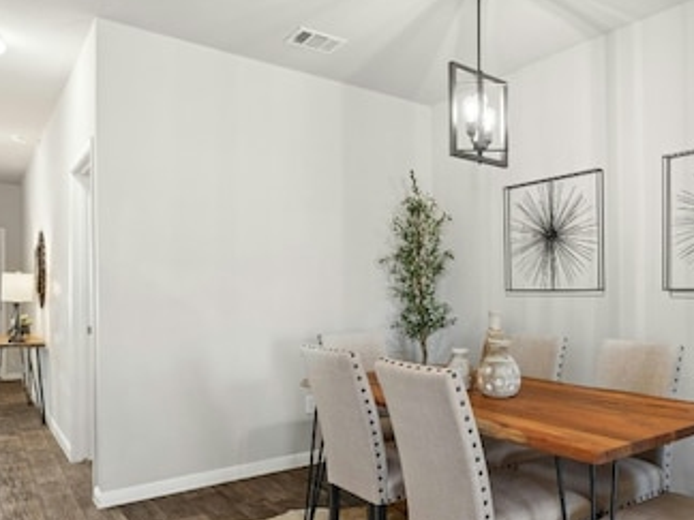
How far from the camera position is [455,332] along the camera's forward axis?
4.45 metres

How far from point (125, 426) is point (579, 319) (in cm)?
261

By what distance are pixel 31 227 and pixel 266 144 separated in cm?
444

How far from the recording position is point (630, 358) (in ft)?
8.63

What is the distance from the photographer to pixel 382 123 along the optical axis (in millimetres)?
4609

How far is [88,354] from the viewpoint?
13.7 ft

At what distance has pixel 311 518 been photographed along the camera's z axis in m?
3.02

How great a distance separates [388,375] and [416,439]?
223mm

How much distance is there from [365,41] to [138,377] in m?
2.31

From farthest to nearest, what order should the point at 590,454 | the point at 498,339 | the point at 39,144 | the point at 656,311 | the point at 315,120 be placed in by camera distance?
the point at 39,144 > the point at 315,120 > the point at 656,311 > the point at 498,339 > the point at 590,454

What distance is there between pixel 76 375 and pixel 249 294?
4.30ft

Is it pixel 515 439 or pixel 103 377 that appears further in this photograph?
pixel 103 377

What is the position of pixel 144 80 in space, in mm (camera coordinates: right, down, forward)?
(-1077, -987, 3812)

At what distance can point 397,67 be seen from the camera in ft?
13.4

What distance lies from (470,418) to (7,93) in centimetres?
468

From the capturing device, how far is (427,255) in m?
4.49

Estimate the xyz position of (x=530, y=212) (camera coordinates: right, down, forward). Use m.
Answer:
(1.19, -0.30, 3.82)

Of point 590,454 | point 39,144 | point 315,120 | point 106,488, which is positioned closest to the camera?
point 590,454

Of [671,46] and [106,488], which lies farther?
[106,488]

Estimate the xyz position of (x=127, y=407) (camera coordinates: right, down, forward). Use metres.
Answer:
(-1.16, 0.82, 3.61)

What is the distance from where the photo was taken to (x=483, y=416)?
1.99 m

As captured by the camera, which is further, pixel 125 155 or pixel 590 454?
pixel 125 155

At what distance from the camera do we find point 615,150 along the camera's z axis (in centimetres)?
324
